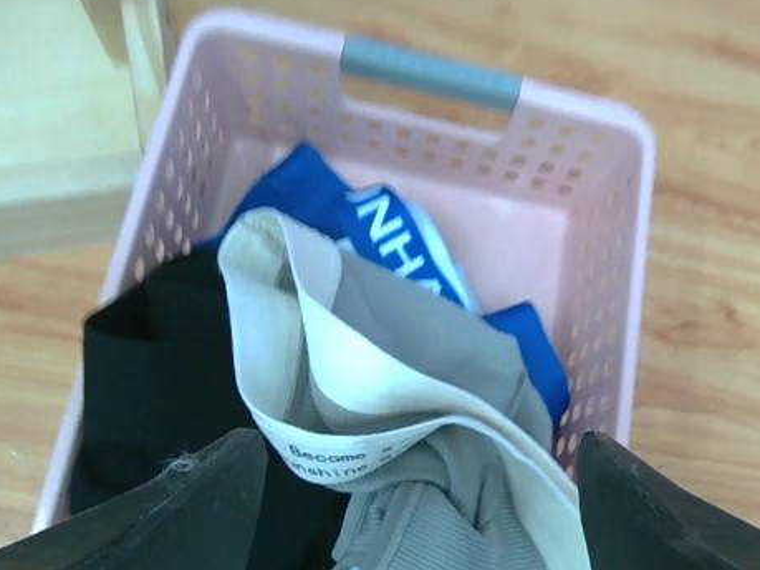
- the pink basket at [530, 193] horizontal side vs hand: right
- the pink basket at [530, 193] ahead of fingertips along the gripper's pointing direction: 23.3 centimeters
